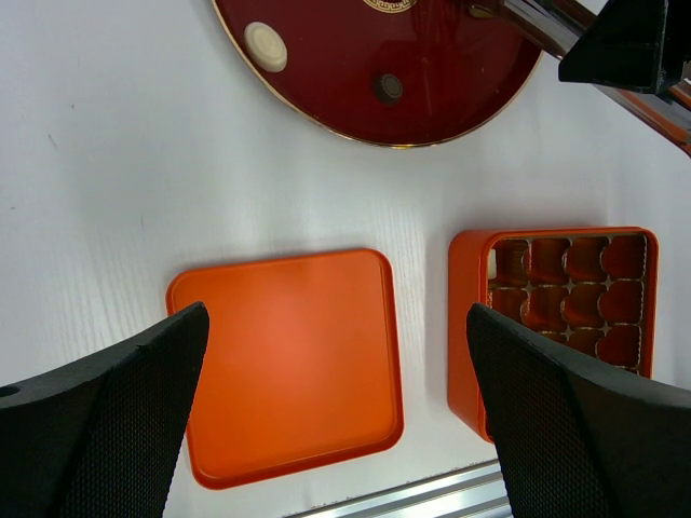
If the robot picked up the orange lid, it would carry it to the dark red plate at [459, 65] by moving it to the right in the frame.
Along the image's vertical axis, the orange lid is displaced from the dark red plate at [459, 65] in this direction: down.
